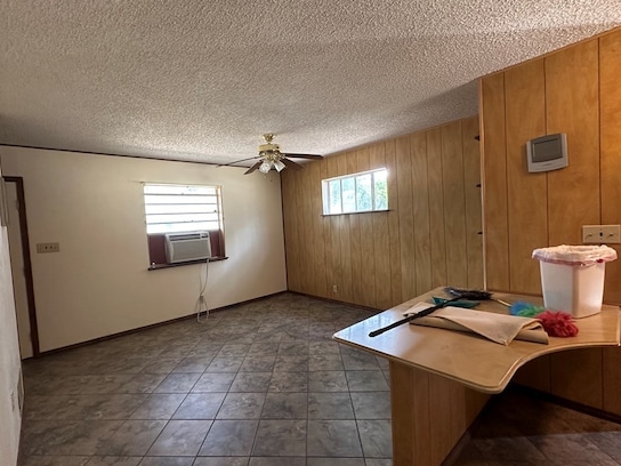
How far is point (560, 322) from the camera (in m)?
1.221
